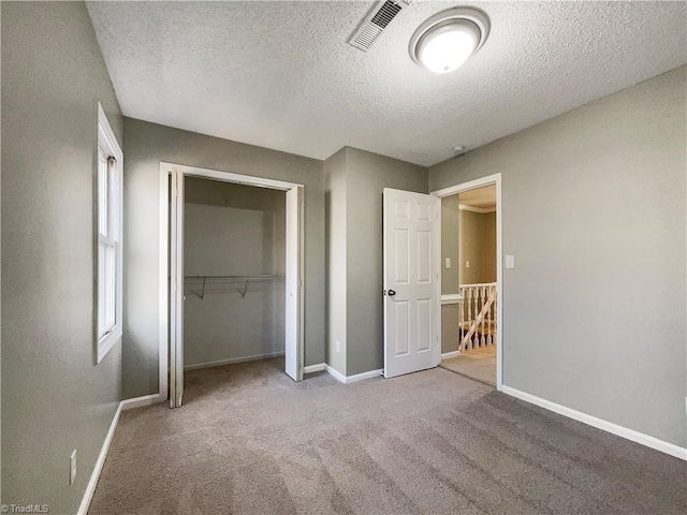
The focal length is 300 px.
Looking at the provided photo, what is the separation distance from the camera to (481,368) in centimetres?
356

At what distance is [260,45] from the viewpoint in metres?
1.72

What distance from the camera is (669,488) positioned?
1616 millimetres

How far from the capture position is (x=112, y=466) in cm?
178

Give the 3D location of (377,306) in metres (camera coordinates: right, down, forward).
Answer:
(0.38, 0.55, 3.36)

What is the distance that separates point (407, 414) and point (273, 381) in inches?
57.6

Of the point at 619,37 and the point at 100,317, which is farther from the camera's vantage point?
the point at 100,317

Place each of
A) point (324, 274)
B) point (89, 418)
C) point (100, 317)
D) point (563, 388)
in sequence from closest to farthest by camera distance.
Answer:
point (89, 418), point (100, 317), point (563, 388), point (324, 274)

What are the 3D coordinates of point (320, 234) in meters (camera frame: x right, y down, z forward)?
(-0.27, -0.27, 3.52)

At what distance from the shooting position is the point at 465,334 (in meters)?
4.54

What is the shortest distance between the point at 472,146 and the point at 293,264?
90.0 inches

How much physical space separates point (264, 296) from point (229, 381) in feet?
3.97

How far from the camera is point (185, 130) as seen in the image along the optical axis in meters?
2.81

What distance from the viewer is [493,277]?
6.63m

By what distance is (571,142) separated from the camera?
2.41 meters

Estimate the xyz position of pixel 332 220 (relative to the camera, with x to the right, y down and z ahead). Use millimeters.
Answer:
(-131, -429, 3443)

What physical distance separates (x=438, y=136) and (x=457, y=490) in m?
2.81

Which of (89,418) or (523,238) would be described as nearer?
(89,418)

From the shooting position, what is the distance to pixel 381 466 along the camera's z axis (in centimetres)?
180

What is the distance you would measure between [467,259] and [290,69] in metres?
5.49

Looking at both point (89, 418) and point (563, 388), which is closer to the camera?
point (89, 418)

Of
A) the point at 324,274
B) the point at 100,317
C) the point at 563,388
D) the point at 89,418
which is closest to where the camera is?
the point at 89,418

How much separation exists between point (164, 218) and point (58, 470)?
6.33ft
